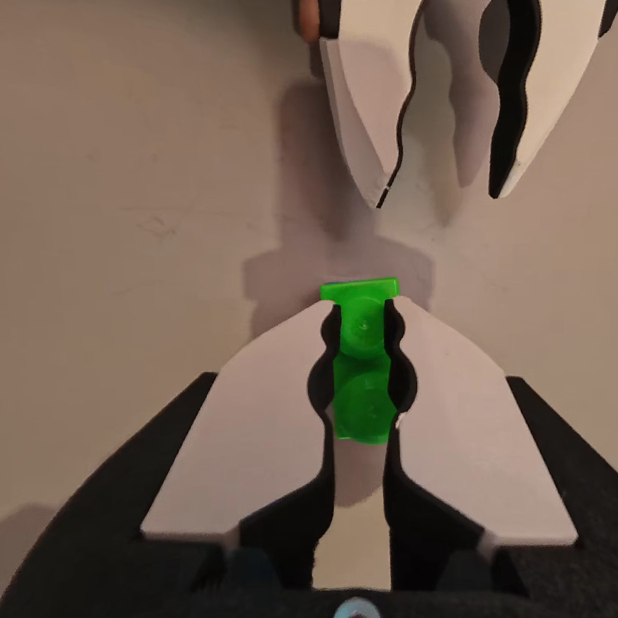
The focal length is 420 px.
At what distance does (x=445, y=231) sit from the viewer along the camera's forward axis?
8.42 inches

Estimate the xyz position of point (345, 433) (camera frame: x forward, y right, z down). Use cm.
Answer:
(15.1, 1.5, 4.6)

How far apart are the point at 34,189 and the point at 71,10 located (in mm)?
86

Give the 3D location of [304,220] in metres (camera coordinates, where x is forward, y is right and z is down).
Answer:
(0.221, 0.000, -0.045)

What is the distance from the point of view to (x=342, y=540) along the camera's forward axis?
228mm

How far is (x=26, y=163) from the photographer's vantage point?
232 millimetres

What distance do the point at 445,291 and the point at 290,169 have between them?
0.101 meters

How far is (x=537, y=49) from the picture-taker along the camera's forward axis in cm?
12.7

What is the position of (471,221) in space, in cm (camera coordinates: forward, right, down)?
(21.2, 8.7, -4.5)

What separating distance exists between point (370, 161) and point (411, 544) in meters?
0.115

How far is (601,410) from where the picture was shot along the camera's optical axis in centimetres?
21.0

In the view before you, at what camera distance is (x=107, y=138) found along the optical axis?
0.746 ft

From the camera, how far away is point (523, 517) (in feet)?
0.195

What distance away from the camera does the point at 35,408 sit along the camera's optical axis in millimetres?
239

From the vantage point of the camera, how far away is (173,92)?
22.3 centimetres
